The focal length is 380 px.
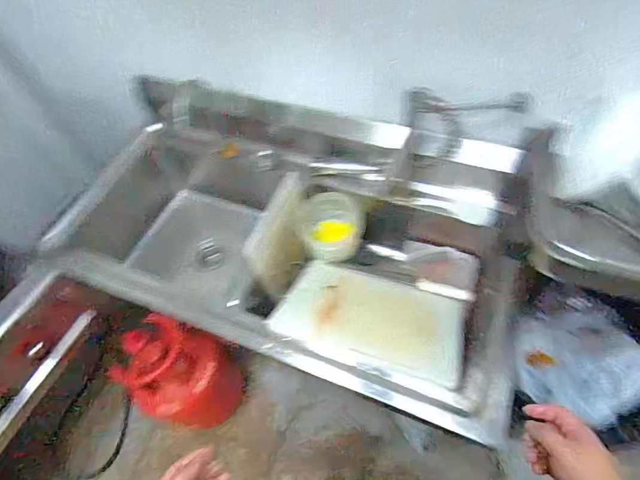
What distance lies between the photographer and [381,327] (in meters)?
0.852

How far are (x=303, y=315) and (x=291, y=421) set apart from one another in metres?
0.736

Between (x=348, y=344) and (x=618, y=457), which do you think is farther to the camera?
(x=618, y=457)

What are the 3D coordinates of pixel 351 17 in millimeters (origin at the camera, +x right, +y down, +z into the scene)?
(89, -621, 1063)

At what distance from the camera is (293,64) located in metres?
1.192

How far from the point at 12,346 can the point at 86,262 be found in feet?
0.845

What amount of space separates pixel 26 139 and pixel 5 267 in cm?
70.9

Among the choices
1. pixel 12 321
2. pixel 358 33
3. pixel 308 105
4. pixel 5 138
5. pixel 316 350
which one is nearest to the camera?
pixel 316 350

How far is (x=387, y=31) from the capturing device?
3.312 feet

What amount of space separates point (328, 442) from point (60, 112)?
1.568m

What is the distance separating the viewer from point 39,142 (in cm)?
143.1

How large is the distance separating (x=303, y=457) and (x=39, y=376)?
869mm

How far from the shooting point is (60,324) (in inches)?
41.28

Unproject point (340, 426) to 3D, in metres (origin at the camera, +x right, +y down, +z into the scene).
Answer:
(0.075, 0.678, 1.388)

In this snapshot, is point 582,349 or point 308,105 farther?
point 308,105

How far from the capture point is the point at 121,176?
1.205m

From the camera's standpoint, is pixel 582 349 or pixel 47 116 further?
pixel 47 116

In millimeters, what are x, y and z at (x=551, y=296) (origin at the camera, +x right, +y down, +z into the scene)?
(639, 157, 1052)

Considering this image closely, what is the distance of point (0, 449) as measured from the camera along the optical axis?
0.954 m

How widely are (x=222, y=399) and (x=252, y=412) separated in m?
0.121

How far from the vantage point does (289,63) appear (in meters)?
1.195

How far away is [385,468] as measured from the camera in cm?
132.7

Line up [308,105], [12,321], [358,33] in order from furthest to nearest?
[308,105] > [358,33] > [12,321]
